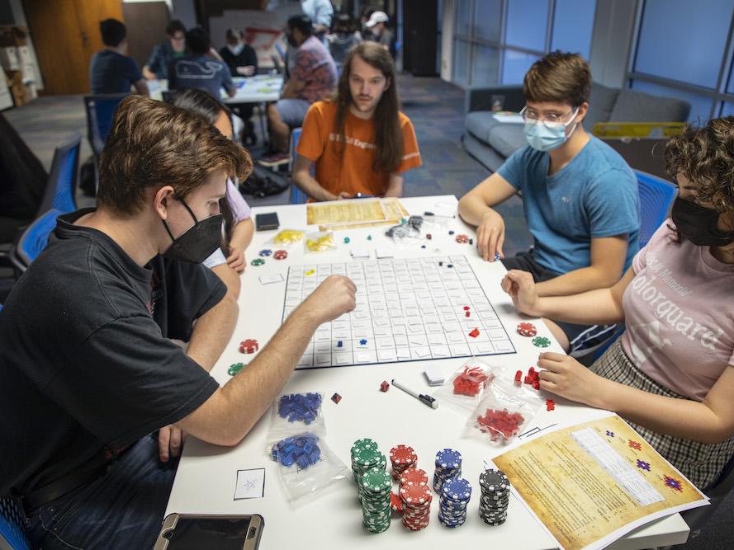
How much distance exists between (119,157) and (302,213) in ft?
3.94

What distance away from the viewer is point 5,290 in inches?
130

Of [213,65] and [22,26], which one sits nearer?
[213,65]

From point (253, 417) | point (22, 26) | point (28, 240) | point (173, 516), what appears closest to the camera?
point (173, 516)

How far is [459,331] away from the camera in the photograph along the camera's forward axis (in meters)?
1.36

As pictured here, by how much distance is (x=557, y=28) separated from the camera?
572 cm

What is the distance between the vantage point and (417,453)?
1001 mm

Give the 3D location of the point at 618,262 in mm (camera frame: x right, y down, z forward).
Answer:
(840, -41, 1705)

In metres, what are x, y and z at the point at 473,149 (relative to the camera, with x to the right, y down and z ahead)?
(1.16, -1.36, 5.57)

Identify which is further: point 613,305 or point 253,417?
point 613,305

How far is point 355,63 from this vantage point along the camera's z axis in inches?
95.9

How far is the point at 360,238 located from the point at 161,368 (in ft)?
3.69

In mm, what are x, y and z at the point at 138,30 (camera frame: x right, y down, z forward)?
(-4430, -4751, 10001)

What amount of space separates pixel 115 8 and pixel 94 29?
1.85ft

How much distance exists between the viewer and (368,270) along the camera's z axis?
169 centimetres

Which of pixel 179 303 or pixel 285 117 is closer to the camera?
pixel 179 303

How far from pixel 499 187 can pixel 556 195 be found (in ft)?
0.97

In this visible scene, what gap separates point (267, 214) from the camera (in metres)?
2.17

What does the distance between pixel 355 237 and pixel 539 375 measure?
3.30ft

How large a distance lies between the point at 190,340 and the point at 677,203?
126 centimetres

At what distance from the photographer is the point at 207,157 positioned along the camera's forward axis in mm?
1073

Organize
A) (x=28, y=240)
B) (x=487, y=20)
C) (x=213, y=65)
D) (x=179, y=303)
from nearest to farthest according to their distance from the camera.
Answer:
(x=179, y=303), (x=28, y=240), (x=213, y=65), (x=487, y=20)

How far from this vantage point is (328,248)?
6.15 feet
